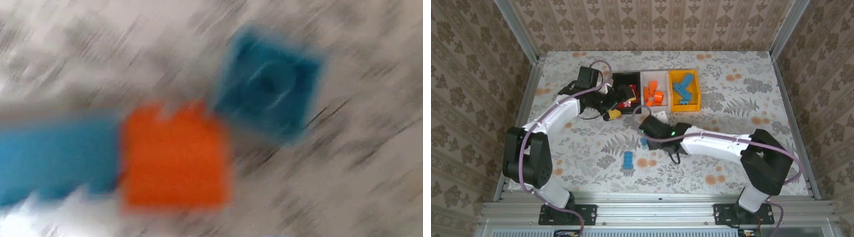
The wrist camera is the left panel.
[INFO] the orange lego seen at [173, 155] z-depth: 14 cm
[INFO] the orange lego seen at [173, 155] est. width: 3 cm
[INFO] the small blue lego seen at [268, 83] depth value: 15 cm
